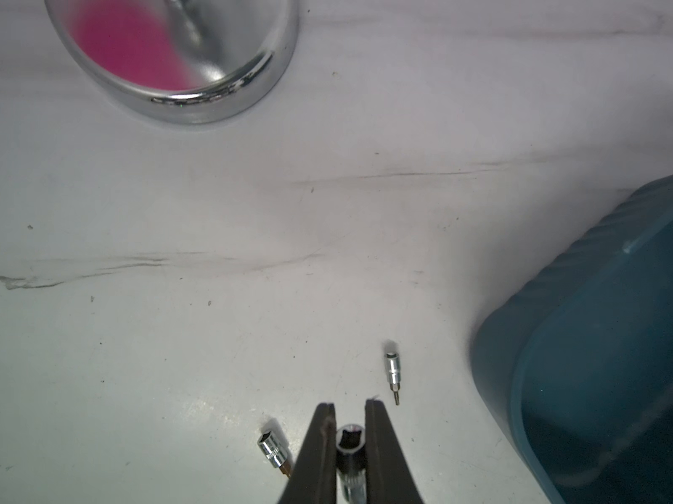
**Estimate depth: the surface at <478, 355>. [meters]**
0.190 meters

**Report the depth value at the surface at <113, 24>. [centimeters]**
16.4 centimeters

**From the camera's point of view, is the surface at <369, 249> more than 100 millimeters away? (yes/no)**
Yes

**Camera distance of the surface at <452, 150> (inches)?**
8.0 inches

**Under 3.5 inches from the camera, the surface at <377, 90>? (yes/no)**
No

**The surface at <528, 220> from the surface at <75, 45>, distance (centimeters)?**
30.7 centimeters

